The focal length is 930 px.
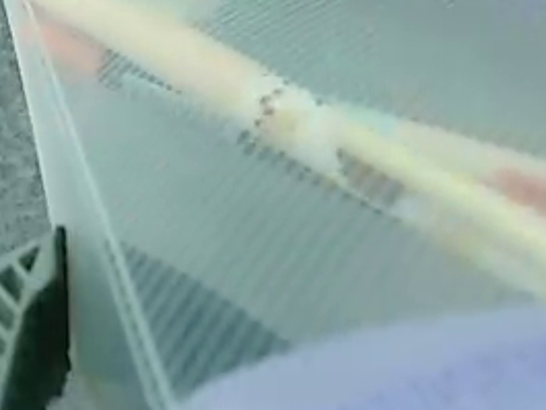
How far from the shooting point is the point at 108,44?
0.184m

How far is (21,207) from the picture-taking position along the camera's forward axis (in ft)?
0.842

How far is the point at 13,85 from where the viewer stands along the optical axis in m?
0.250

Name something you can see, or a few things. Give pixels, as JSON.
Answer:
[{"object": "stationery", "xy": [394, 176]}]

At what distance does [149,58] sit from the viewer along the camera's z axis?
18.1 centimetres
